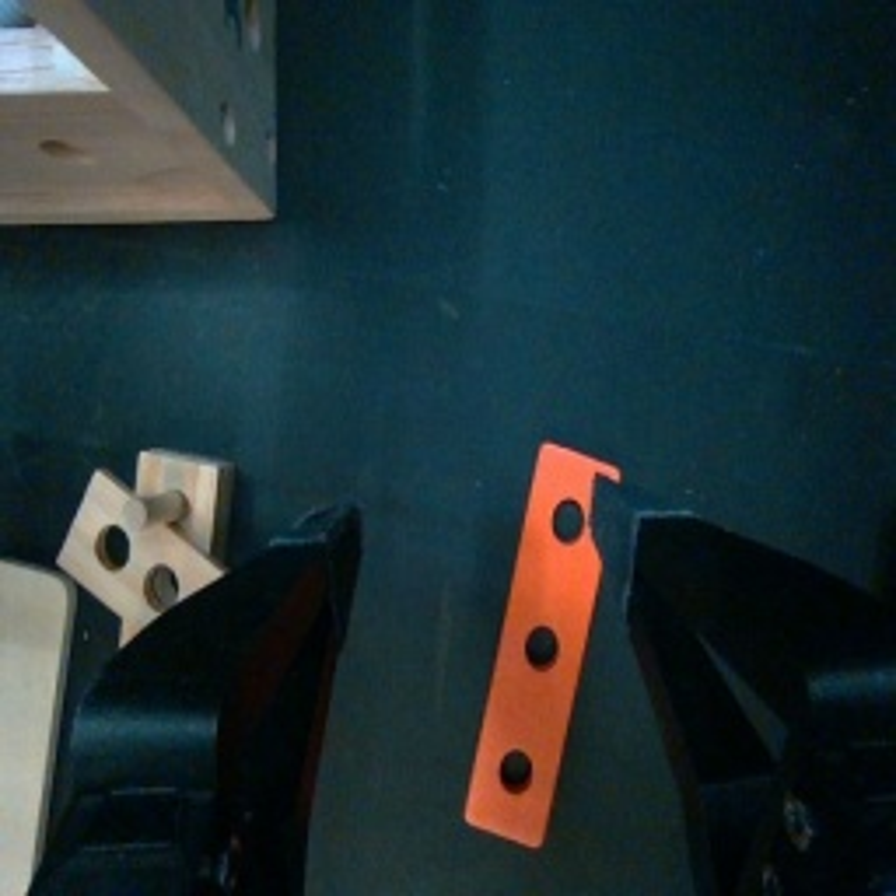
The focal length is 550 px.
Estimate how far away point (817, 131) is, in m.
0.190
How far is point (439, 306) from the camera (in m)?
0.198
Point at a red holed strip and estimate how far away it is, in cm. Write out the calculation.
Position in the image: (554, 586)
Edge pixels: (500, 637), (582, 654)
Span in pixels = √((582 − 500)² + (654 − 637)²) = 84 px
Real span ≈ 3.0 cm
Depth = focal length × real span ÷ span in pixels = 550 × 3.0 ÷ 84 = 19.6 cm
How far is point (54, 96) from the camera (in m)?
0.131
